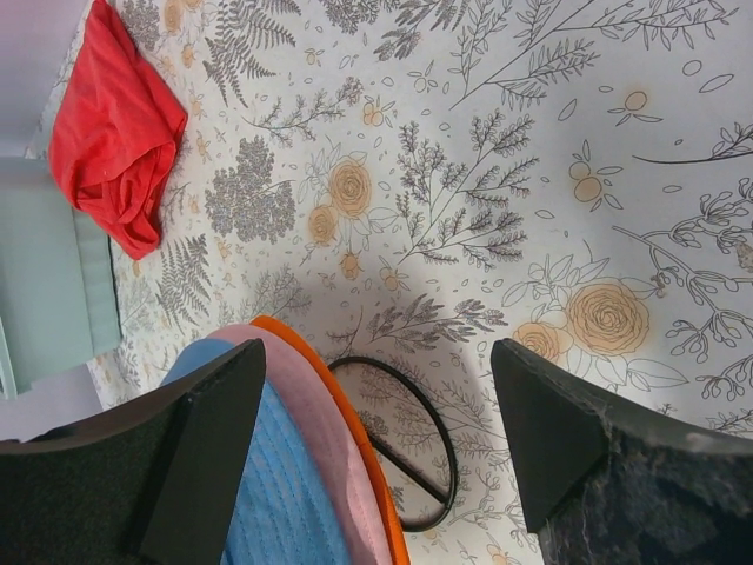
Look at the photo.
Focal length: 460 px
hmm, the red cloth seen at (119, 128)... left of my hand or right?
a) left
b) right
a
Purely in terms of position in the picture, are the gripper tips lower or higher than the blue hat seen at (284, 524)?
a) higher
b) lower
a
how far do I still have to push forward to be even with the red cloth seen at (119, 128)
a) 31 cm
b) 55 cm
a
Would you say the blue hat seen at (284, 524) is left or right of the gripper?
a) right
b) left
b
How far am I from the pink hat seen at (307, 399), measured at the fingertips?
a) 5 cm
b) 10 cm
b
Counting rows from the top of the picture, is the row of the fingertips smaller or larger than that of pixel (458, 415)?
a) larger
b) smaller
b
